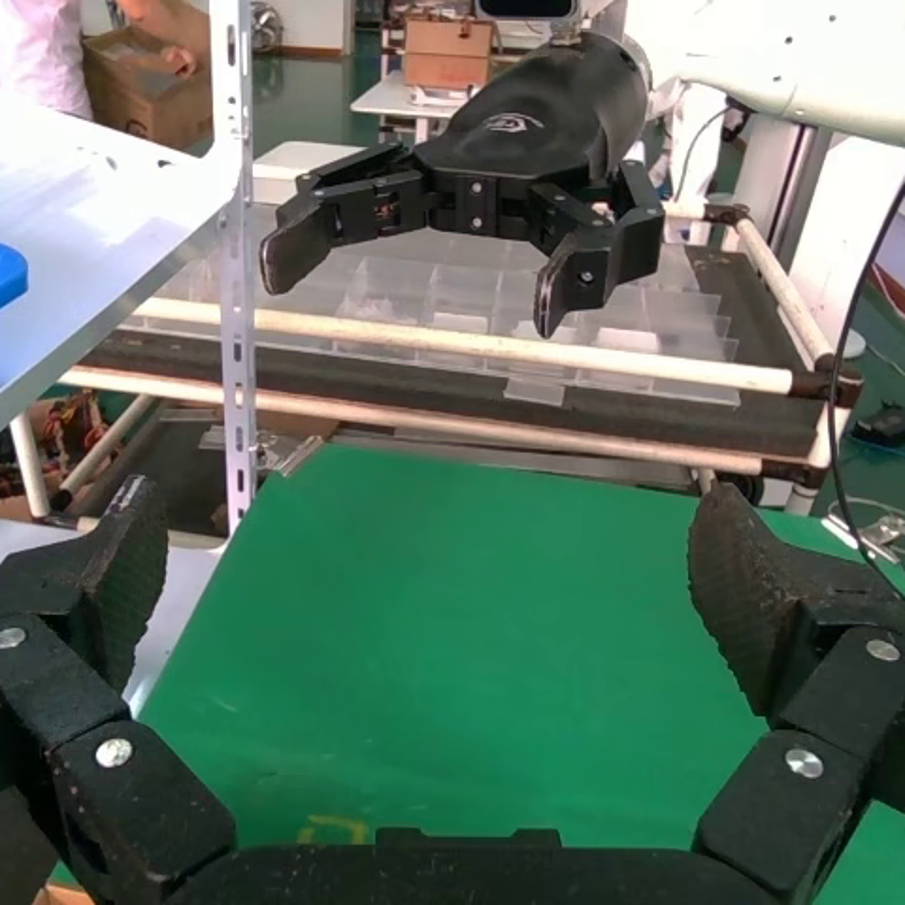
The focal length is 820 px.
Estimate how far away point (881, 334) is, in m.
2.957
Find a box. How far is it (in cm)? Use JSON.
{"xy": [444, 46], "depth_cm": 317.3}
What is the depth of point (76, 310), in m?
0.424
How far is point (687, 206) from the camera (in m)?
1.423
